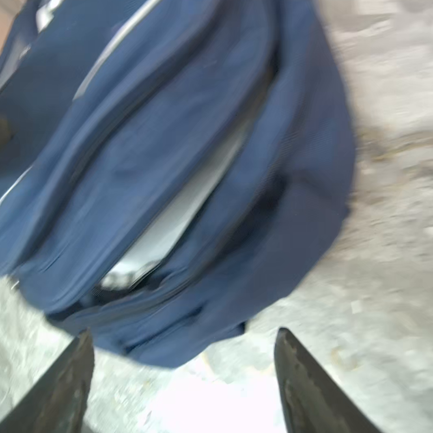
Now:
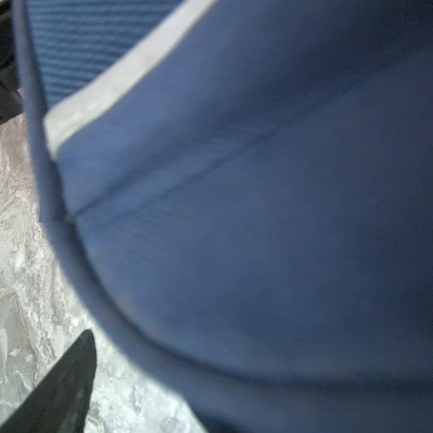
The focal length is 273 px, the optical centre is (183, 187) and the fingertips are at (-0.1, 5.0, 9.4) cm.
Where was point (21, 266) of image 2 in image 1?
out of view
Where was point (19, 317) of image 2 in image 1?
out of view
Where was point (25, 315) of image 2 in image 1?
[2, 343]
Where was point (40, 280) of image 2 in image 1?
[10, 317]
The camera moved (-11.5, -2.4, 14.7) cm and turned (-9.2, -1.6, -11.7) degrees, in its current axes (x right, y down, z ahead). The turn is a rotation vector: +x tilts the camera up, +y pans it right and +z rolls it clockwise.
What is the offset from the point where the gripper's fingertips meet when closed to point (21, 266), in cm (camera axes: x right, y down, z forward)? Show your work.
Same point in image 1: out of view, so can't triangulate
Estimated depth ~ 26.0 cm
Right of the camera ~ -15.4 cm
Down from the camera ~ 7.0 cm
From the fingertips = (right, down, depth) - fingertips = (-15.4, 7.0, 26.0) - (-0.1, 5.0, 9.4) = (-15.3, 2.0, 16.6) cm
Between the fingers? no
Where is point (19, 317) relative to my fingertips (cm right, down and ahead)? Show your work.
Same point in image 1: out of view, so can't triangulate
Estimated depth ~ 24.2 cm
Right of the camera ~ -14.5 cm
Down from the camera ~ 10.8 cm
From the fingertips = (right, down, depth) - fingertips = (-14.5, 10.8, 24.2) - (-0.1, 5.0, 9.4) = (-14.4, 5.8, 14.8) cm
Between the fingers? no
